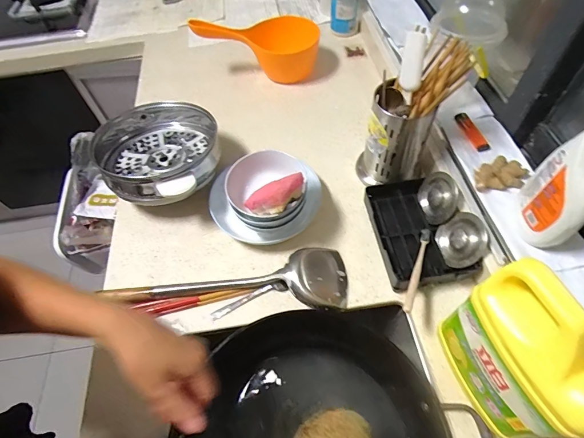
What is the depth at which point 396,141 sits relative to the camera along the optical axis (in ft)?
1.820

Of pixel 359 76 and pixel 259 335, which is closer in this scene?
pixel 259 335

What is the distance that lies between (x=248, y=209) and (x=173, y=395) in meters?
0.287

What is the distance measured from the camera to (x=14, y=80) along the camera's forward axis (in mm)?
1092

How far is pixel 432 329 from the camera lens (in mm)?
504

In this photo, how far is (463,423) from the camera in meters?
0.440

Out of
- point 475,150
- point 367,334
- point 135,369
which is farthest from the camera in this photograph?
point 475,150

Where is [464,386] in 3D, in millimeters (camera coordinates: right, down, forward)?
(213, 208, 428)

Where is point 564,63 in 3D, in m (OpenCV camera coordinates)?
(0.377, -0.215, 0.478)

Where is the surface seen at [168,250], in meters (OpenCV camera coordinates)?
(-0.214, 0.055, 0.600)

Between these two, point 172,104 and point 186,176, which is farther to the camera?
point 172,104

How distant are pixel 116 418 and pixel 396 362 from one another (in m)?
0.393

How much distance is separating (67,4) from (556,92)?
1.372m

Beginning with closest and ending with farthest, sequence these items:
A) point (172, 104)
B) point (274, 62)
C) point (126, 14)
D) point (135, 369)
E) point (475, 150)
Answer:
point (135, 369)
point (475, 150)
point (172, 104)
point (274, 62)
point (126, 14)

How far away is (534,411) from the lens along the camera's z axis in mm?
322

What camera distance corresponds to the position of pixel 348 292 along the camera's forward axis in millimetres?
538

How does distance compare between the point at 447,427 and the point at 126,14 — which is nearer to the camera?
the point at 447,427

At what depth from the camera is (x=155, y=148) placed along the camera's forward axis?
671mm

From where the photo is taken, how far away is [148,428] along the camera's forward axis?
459mm

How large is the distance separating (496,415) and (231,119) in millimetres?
765

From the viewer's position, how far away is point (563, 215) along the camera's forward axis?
41.4 centimetres

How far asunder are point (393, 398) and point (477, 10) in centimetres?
61.0

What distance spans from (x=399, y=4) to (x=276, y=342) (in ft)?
2.863
